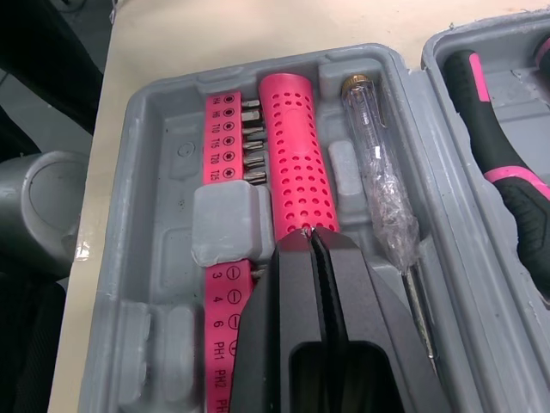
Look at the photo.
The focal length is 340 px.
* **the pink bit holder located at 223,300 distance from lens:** 10.7 centimeters.
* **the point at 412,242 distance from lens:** 10.8 centimeters.
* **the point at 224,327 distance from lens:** 10.3 centimeters.
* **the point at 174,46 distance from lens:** 19.1 centimeters.
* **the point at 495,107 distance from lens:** 13.8 centimeters.
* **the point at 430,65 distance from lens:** 13.6 centimeters.
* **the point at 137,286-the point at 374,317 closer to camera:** The point at 374,317.
